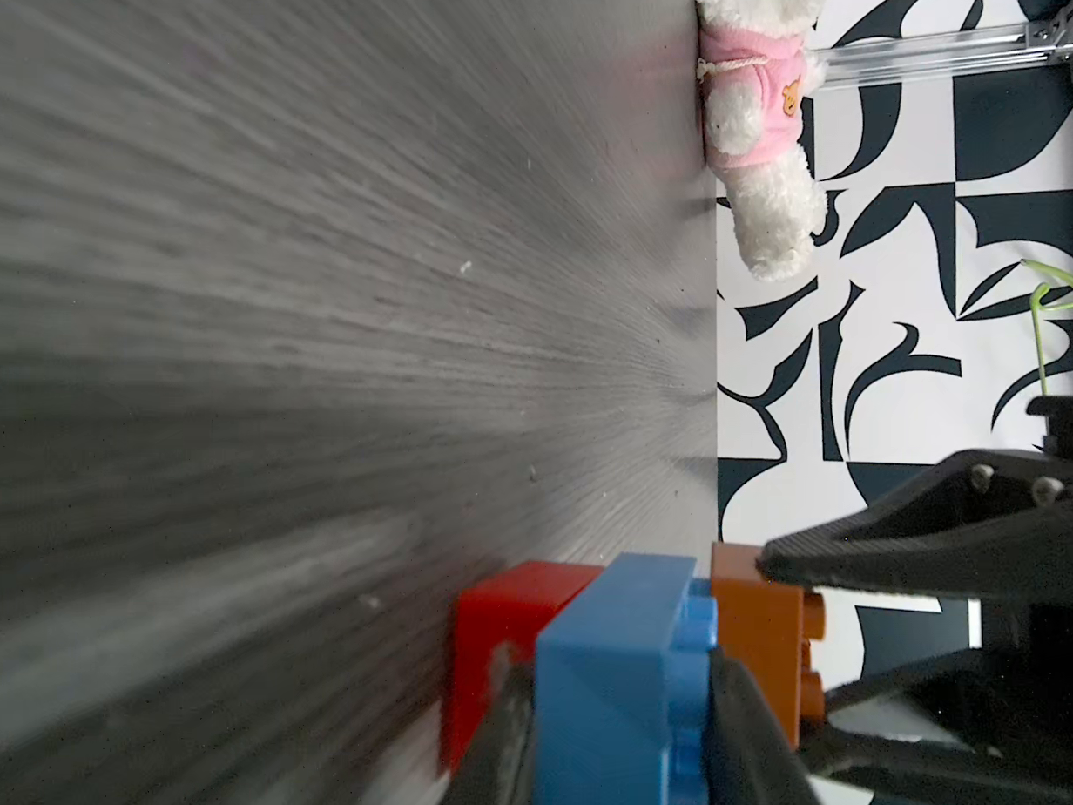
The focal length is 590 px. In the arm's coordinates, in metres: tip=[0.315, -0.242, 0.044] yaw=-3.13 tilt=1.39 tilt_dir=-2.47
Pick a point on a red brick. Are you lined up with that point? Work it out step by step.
Red brick: at (499, 632)
Going straight down, the gripper lands at: (448, 683)
Error right in the image ≈ 0.000 m
Error up in the image ≈ 0.008 m
Image right, in the arm's axes = (cos(yaw), sin(yaw)) = (cos(-3.13), sin(-3.13)) = (-1.000, -0.012)
Image up, in the arm's axes = (-sin(yaw), cos(yaw)) = (0.012, -1.000)
Move = error right × image right + error up × image up = 0.000 × (-1.000, -0.012) + 0.008 × (0.012, -1.000) = (0.000, -0.008) m
New position = tip + move = (0.315, -0.242) + (0.000, -0.008) = (0.315, -0.250) m
Length of the move = √(0.000² + (-0.008)²) = 0.008 m
Lined up (within 0.02 m)? 0.008 < 0.02, so yes
